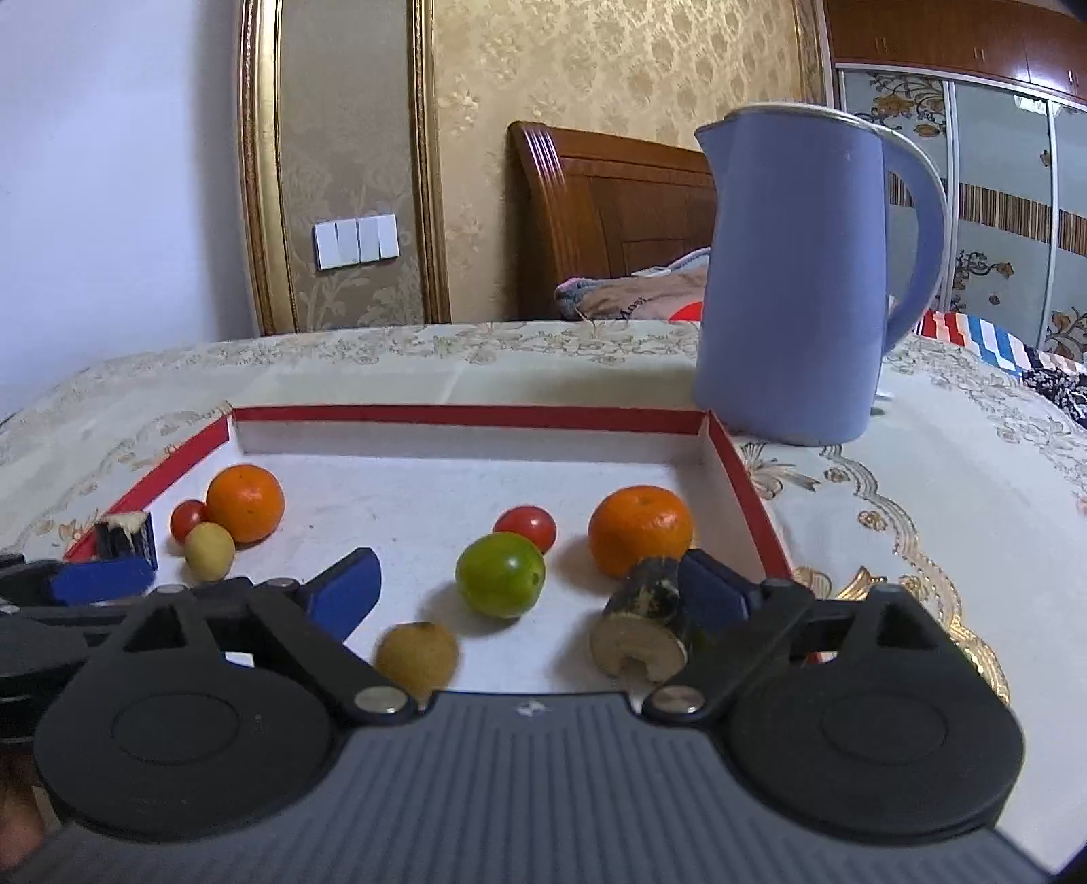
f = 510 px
Input: If the green tomato at (500, 572) were nudged slightly rightward in the image, would it get farther sideways from the blue kettle?
Output: no
Input: With x increasing rightward in the image, would sorting the list [the green tomato at (500, 572), the blue kettle] by ascending x leave it unchanged?
Output: yes
Input: If the true camera distance of the smaller orange at (636, 523) were mistakenly recorded as the distance of the blue kettle, would the recorded value for the blue kettle be too low or too high?
Output: too low
